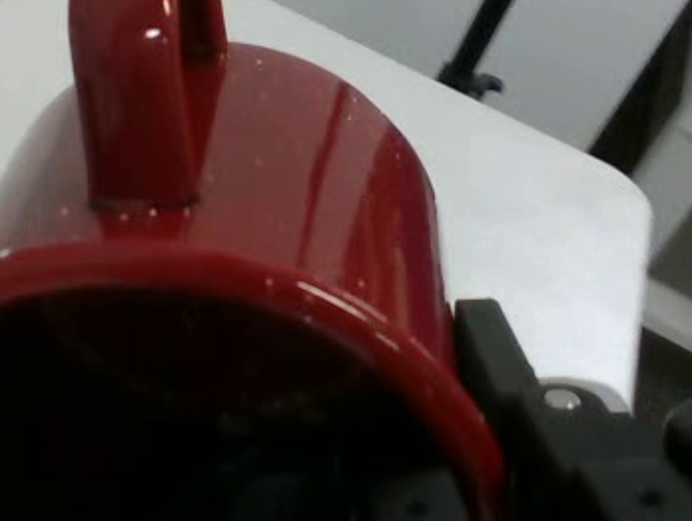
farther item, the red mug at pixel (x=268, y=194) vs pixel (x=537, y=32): pixel (x=537, y=32)
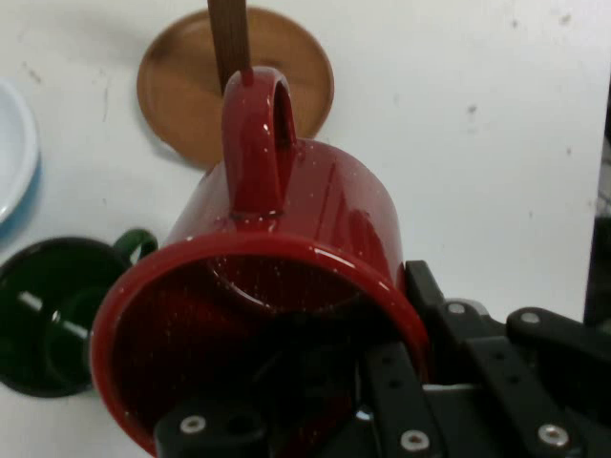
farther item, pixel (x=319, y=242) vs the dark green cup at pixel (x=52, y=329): the dark green cup at pixel (x=52, y=329)
